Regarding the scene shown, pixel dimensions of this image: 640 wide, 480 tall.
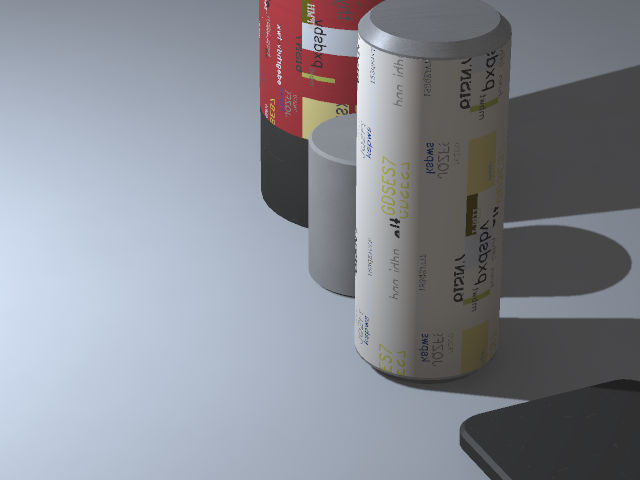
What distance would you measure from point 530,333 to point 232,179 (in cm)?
17.5

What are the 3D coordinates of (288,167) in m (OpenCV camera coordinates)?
(-0.013, -0.029, 0.952)

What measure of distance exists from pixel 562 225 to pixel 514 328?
0.09 m

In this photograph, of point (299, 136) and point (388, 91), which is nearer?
point (388, 91)

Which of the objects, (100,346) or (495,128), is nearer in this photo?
(495,128)

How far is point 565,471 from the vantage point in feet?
2.57

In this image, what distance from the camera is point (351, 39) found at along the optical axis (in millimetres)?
912

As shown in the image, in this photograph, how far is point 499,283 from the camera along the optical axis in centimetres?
84.7

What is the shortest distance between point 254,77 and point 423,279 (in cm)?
29.0

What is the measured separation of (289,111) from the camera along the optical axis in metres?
0.94

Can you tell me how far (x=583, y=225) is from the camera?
0.96m

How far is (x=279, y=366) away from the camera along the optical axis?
860 mm

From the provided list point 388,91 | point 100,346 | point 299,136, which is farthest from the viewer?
point 299,136

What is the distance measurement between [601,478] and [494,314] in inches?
3.59

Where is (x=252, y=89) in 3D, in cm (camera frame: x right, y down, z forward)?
(-3.1, -6.9, 108.1)

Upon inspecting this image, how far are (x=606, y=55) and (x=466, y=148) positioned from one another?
330 mm

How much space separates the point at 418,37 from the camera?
791 mm

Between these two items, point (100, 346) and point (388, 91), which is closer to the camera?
point (388, 91)

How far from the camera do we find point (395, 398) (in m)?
0.84

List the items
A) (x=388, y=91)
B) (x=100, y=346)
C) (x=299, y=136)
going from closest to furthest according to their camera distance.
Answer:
(x=388, y=91)
(x=100, y=346)
(x=299, y=136)

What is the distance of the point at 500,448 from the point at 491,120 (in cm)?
11.2

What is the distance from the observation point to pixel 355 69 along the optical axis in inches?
36.11

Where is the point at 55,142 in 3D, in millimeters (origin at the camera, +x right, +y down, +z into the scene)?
(-116, -43, 1030)
